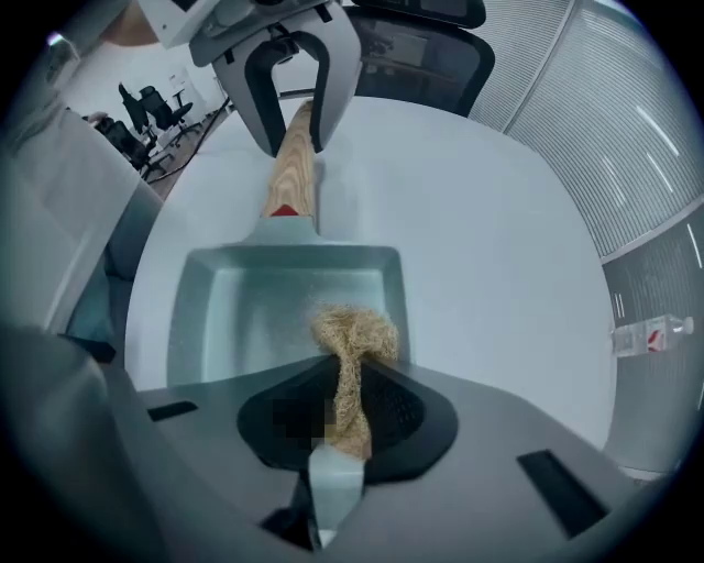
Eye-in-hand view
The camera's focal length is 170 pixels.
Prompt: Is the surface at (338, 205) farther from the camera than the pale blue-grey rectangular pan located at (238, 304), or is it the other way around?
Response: The surface at (338, 205) is further.

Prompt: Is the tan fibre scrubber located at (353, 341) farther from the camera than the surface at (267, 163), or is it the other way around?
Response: The surface at (267, 163) is further.

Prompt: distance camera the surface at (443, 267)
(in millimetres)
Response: Maybe 135mm.

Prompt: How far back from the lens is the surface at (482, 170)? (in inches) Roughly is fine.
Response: 7in, roughly.

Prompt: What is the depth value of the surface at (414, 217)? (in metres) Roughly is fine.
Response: Its depth is about 0.15m.

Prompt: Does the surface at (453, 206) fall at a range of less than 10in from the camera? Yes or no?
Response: Yes.

